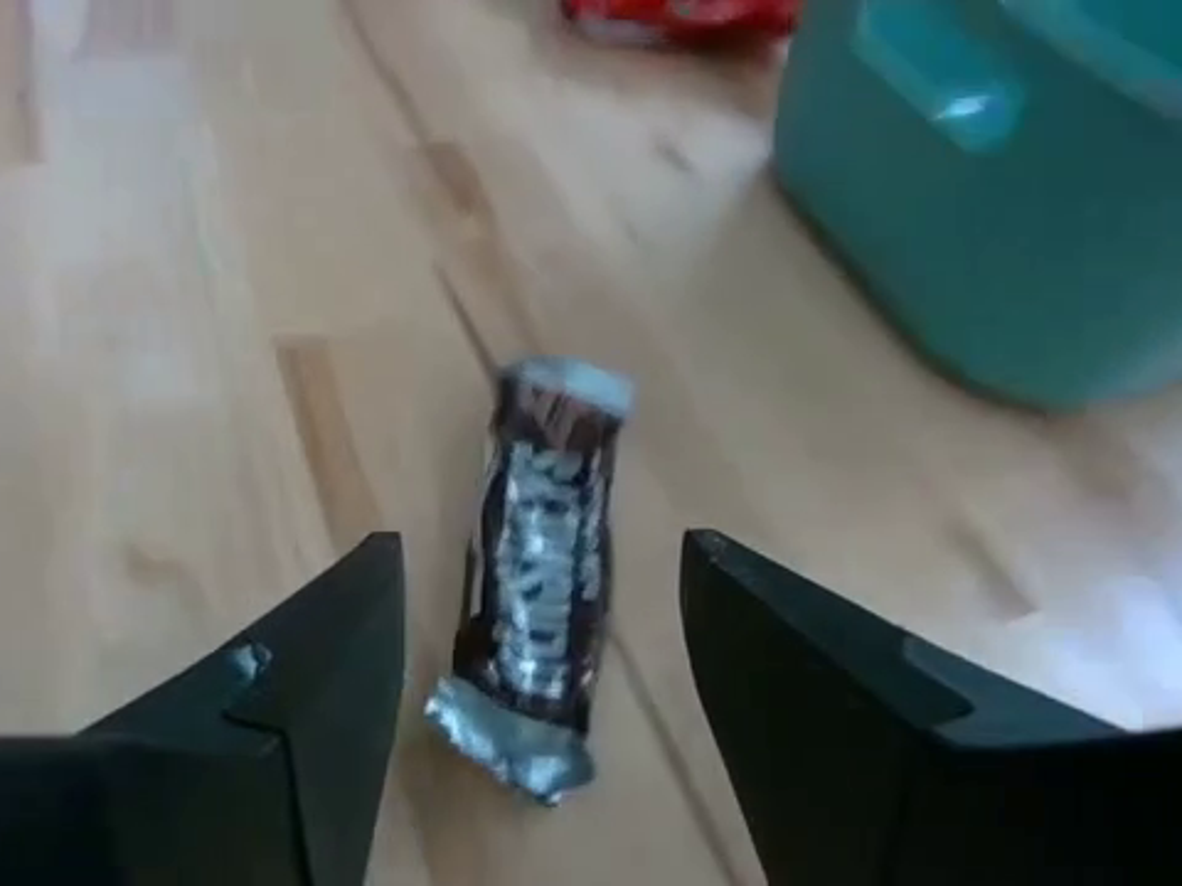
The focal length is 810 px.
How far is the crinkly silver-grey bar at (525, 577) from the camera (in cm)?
13.9
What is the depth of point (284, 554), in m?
0.15
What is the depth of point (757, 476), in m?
0.17
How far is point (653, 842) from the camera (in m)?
0.13
